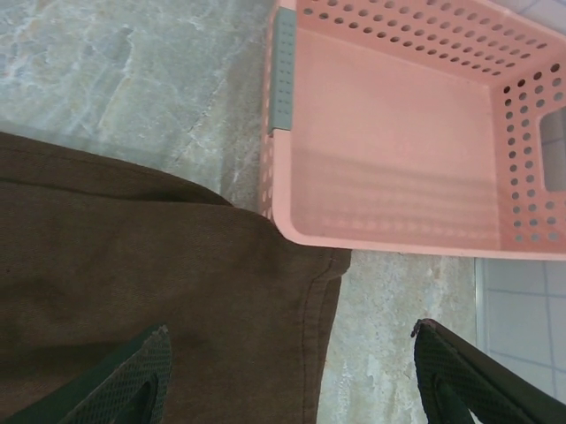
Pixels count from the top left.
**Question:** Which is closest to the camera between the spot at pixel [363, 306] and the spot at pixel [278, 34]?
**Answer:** spot at pixel [278, 34]

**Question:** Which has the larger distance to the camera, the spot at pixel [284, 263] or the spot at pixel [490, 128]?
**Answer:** spot at pixel [490, 128]

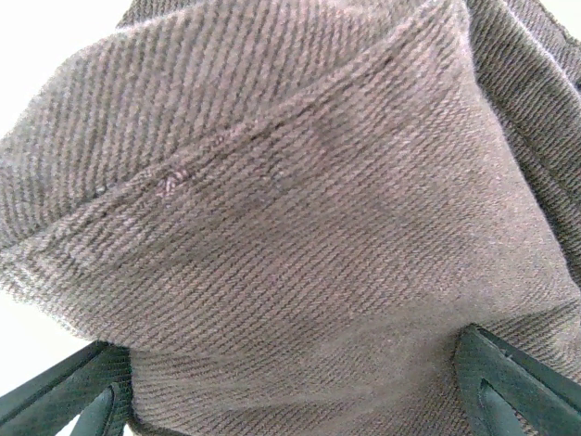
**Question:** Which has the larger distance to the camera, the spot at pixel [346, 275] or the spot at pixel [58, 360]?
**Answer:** spot at pixel [58, 360]

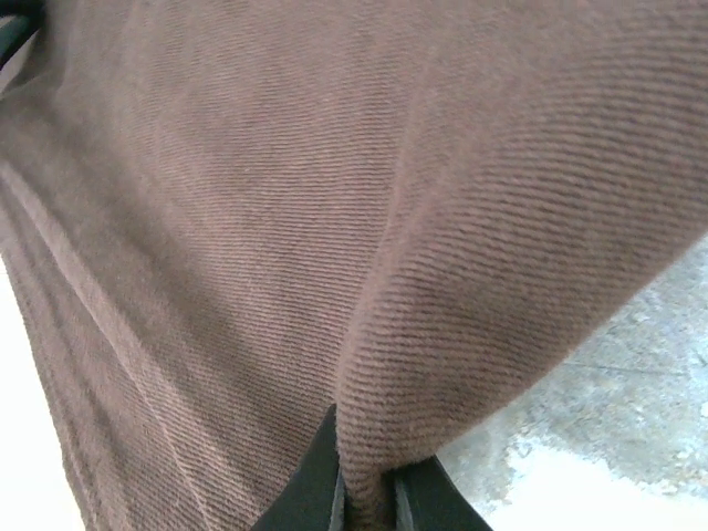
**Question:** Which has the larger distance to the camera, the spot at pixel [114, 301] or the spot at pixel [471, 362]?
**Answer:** spot at pixel [114, 301]

